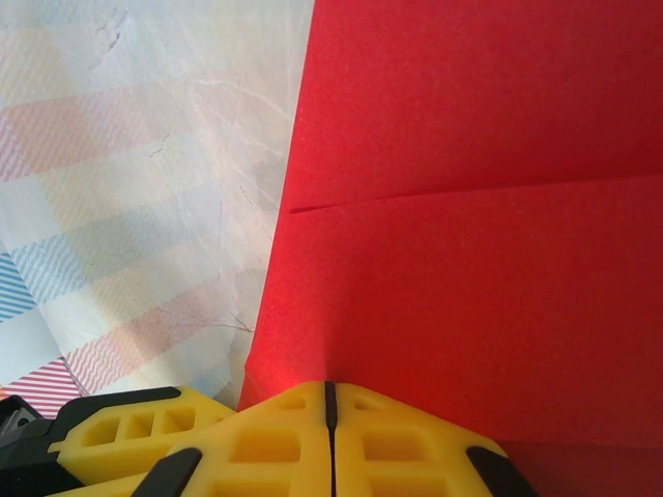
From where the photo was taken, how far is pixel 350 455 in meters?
0.061

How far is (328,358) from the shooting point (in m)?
0.086

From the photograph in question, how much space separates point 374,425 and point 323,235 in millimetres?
34

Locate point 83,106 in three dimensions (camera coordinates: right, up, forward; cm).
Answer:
(-7.8, 4.6, 12.9)

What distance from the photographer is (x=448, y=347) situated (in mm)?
63

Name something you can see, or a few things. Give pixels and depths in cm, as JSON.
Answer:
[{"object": "red paper", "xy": [466, 124], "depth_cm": 4.7}]

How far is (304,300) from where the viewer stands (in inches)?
3.27

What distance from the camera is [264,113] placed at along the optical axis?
0.236 ft

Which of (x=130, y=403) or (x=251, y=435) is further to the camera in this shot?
(x=130, y=403)

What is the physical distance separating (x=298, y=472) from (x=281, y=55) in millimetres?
62

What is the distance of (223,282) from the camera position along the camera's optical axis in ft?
0.366

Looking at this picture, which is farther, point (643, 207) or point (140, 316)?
point (140, 316)

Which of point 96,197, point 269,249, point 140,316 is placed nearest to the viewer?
point 269,249

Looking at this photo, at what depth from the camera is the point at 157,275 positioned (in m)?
0.147

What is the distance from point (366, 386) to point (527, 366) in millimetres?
35

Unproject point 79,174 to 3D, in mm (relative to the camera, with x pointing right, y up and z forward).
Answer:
(-100, 31, 163)

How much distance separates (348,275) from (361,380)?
0.025 meters

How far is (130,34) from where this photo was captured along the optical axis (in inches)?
3.62
